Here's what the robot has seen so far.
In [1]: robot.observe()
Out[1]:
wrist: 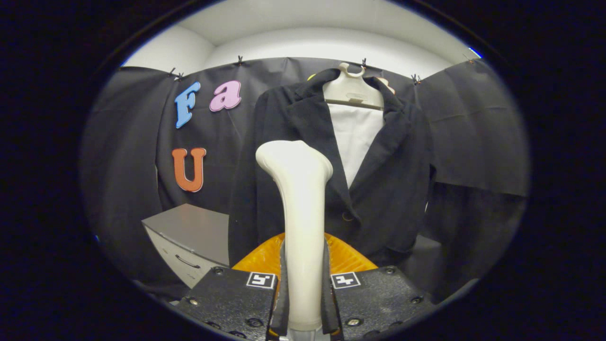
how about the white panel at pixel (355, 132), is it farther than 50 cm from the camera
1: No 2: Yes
1
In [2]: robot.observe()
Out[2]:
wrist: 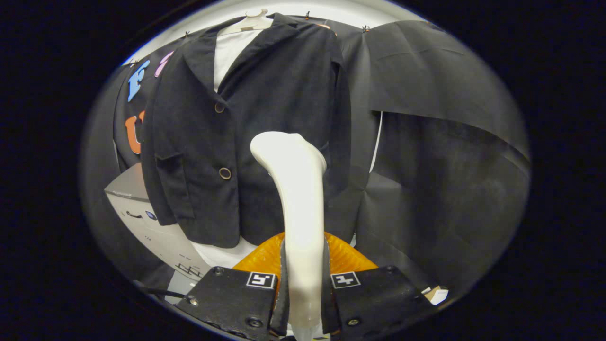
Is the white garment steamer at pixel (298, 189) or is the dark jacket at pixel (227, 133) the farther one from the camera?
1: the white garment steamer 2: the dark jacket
2
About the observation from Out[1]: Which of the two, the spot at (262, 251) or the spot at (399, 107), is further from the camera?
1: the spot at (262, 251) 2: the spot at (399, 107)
2
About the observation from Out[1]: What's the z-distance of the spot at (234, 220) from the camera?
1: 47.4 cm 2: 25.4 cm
2
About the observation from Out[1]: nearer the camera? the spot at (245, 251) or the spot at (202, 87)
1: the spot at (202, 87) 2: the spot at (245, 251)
2
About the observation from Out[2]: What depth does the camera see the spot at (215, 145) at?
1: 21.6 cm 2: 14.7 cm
1
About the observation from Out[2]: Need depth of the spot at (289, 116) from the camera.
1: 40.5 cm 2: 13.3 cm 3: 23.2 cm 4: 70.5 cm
3
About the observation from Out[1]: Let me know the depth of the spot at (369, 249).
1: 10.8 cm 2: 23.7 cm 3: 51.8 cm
2
